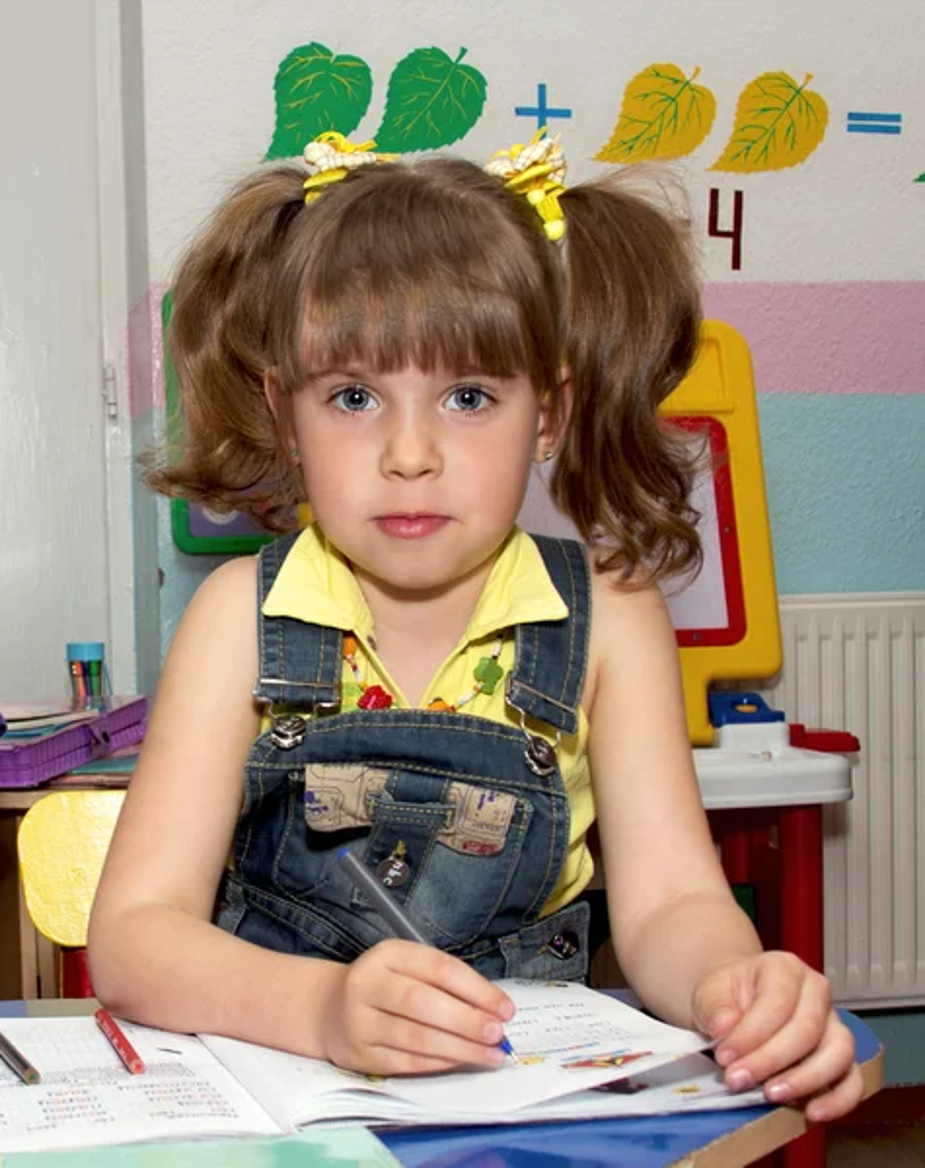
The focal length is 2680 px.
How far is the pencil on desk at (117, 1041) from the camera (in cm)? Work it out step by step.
Edge pixels: (98, 1009), (140, 1074)
Real size across the view ≈ 3.1 cm
Apparent size = √((140 - 98)² + (1074 - 1009)²) = 77 px
Depth = focal length × real size / apparent size = 2680 × 3.1 / 77 = 107.9 cm
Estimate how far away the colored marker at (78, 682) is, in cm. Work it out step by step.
Edge pixels: (77, 660), (82, 709)
Real size across the view ≈ 3.5 cm
Apparent size = √((82 - 77)² + (709 - 660)²) = 49 px
Depth = focal length × real size / apparent size = 2680 × 3.5 / 49 = 191.4 cm
